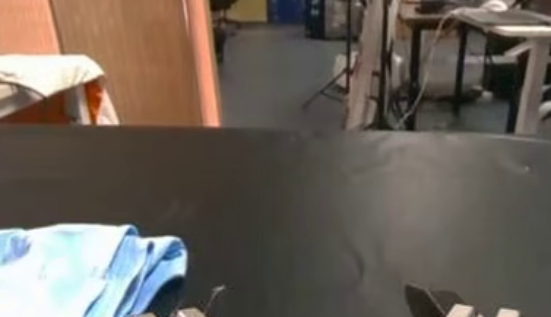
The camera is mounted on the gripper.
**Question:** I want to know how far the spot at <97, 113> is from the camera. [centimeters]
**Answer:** I'd say 138.3 cm.

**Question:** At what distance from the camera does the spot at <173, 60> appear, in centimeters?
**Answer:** That's 205.8 cm.

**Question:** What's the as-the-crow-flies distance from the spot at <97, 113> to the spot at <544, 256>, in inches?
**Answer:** Just about 49.5 in.

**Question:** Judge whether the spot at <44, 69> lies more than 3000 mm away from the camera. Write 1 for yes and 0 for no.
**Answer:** 0

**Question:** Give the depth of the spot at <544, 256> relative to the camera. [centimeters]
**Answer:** The depth is 37.2 cm.

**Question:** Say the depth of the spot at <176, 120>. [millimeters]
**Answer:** Close to 2158 mm.

